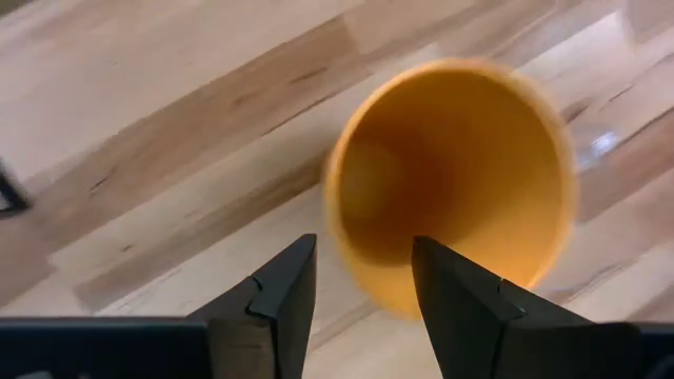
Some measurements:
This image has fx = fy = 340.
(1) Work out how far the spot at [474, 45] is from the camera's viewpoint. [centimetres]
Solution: 23.4 centimetres
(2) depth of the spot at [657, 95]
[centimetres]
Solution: 26.2 centimetres
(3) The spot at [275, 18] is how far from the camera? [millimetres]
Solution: 210 millimetres
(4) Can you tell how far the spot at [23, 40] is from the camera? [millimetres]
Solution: 188 millimetres
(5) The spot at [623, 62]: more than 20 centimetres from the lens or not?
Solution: yes
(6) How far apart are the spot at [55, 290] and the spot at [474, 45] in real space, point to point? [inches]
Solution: 12.1 inches
